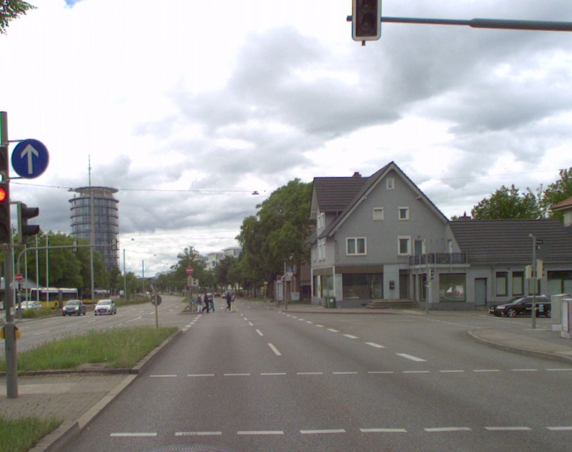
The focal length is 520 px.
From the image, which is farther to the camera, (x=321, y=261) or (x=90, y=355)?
(x=321, y=261)

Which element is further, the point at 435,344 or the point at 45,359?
the point at 435,344

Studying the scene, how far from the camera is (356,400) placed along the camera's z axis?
7372mm

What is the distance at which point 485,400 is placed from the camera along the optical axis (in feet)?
24.5

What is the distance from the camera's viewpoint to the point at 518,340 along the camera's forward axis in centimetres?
1541

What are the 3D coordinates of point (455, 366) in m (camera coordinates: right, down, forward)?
(3.39, 2.87, 10.86)

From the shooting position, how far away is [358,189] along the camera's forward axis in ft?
164

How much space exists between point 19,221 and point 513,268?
133ft

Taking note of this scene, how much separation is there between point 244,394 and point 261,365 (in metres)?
3.09

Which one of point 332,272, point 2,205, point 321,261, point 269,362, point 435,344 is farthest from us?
point 321,261

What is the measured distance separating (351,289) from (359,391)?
37.2 meters

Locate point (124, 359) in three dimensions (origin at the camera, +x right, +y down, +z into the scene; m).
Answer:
(-3.26, 2.63, 9.87)

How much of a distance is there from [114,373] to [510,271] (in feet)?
126

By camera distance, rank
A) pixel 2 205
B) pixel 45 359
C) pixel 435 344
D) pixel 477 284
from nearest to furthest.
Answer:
pixel 2 205, pixel 45 359, pixel 435 344, pixel 477 284

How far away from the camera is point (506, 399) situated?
758cm

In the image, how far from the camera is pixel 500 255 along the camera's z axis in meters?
42.3

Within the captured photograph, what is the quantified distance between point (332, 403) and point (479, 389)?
8.69 feet

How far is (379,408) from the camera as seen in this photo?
22.3ft

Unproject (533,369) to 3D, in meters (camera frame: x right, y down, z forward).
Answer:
(4.72, 2.80, 10.55)

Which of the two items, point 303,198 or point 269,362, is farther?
point 303,198

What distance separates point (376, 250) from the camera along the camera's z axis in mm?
45023

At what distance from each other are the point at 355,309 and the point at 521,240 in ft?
46.6

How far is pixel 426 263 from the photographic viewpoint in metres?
38.2
